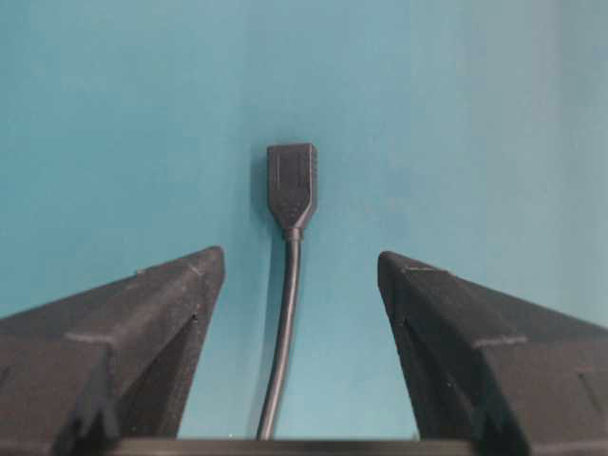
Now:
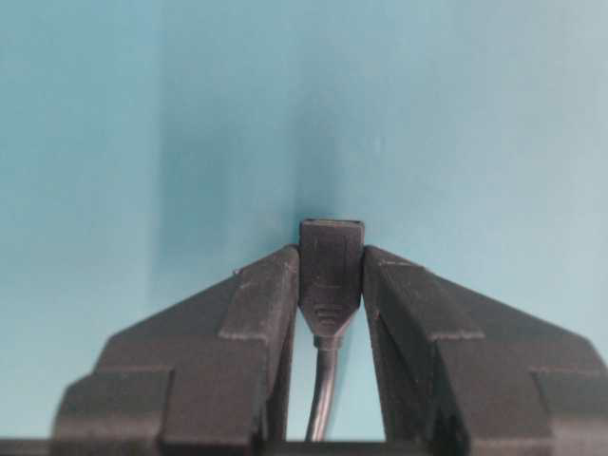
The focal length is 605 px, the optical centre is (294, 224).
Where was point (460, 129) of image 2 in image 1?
[438, 122]
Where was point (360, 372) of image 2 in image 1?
[362, 320]
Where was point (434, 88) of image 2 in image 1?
[417, 92]
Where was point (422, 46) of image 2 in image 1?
[406, 61]
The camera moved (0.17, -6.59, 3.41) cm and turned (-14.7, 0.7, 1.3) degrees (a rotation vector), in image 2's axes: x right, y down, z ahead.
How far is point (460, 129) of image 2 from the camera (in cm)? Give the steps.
Same point in image 1: (438, 122)
Lens distortion: small
With the camera's turn undone = (438, 122) rotated by (14.7, -0.7, -1.3) degrees = (437, -52)
Disparity in y = -52 − 129 = -181 px
Pixels from centre = -52 − 224 = -276 px
Depth = (focal length × move down − pixels from centre × move ahead) ÷ disparity = (605 × (-6.59) − (-276) × 3.41) ÷ (-181) = (-3986.95 − (-941.16)) ÷ (-181) = -3045.79 ÷ (-181) = 16.8 cm
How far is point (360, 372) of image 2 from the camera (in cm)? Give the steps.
Same point in image 1: (362, 320)
Lens distortion: small
With the camera's turn undone = (362, 320) rotated by (14.7, -0.7, -1.3) degrees = (354, 162)
Disparity in y = 162 − 372 = -210 px
Pixels from centre = 162 − 224 = -62 px
Depth = (focal length × move down − pixels from centre × move ahead) ÷ disparity = (605 × (-6.59) − (-62) × 3.41) ÷ (-210) = (-3986.95 − (-211.42)) ÷ (-210) = -3775.53 ÷ (-210) = 18.0 cm
